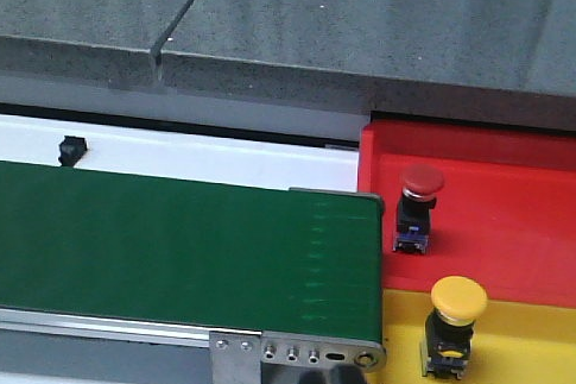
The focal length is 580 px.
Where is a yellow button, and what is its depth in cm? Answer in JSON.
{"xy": [460, 298], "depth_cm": 39.0}
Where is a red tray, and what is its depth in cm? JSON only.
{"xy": [555, 220], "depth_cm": 57.8}
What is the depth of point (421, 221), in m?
0.506
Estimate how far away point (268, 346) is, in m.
0.372
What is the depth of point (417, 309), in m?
0.464
